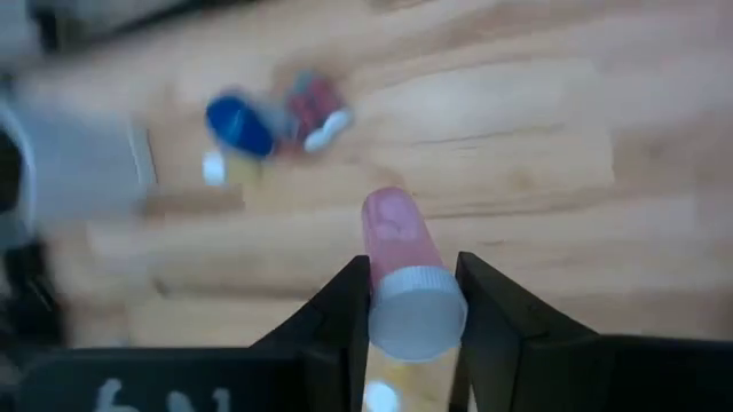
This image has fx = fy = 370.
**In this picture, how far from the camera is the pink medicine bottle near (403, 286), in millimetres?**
87 mm

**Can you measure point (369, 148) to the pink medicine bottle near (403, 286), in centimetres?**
29.2 cm

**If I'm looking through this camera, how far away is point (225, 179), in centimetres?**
43.3 cm

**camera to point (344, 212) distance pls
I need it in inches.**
15.2 in

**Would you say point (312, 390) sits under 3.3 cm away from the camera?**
no

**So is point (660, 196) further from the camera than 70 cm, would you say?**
no

